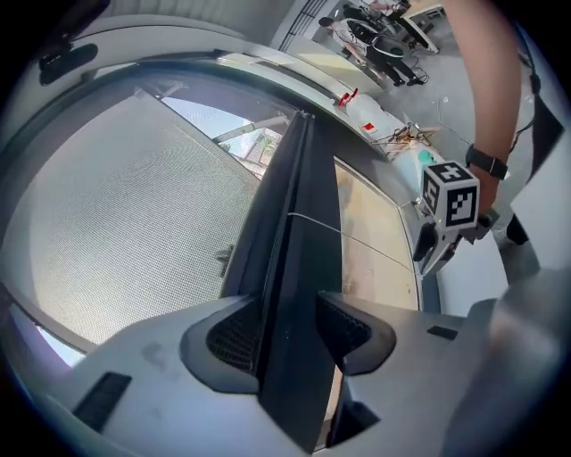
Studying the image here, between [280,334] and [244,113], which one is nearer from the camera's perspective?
[280,334]

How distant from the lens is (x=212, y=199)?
46.4cm

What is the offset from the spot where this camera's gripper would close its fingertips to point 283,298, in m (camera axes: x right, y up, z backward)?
(-0.012, 0.000, 0.014)

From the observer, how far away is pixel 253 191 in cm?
63.2

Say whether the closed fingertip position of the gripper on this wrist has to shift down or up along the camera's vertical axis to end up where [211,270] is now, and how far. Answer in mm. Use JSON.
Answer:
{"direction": "down", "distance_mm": 88}

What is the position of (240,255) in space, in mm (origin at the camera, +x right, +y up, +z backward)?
(-37, -22, -100)

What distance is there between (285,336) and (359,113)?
4.385 feet

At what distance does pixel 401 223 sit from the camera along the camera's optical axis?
0.612 m

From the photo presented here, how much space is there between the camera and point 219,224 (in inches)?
18.22

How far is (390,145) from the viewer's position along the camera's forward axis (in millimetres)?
825

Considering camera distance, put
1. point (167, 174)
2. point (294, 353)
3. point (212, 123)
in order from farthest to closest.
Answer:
point (212, 123), point (167, 174), point (294, 353)

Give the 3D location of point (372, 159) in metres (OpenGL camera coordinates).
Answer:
(0.341, 0.280, -0.463)

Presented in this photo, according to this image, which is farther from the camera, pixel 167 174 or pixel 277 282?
pixel 167 174

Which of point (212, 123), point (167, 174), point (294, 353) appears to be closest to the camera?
point (294, 353)

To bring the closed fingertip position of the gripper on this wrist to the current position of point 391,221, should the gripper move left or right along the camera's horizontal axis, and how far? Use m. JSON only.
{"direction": "right", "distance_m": 0.507}

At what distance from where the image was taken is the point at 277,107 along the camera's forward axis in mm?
342

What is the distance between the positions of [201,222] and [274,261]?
1.394 ft

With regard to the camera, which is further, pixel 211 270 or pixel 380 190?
pixel 380 190

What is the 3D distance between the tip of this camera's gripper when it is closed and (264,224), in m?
0.063

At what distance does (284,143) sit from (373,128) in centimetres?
121.3

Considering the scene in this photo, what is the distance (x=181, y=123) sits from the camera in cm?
37.1

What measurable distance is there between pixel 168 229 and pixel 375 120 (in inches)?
56.16

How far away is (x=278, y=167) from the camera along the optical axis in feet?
0.458

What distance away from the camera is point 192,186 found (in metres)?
0.412

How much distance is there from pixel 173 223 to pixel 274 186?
40.4cm

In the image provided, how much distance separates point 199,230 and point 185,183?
0.177 m

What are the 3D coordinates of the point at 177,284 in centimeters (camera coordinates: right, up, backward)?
(-32.2, -16.3, -30.9)
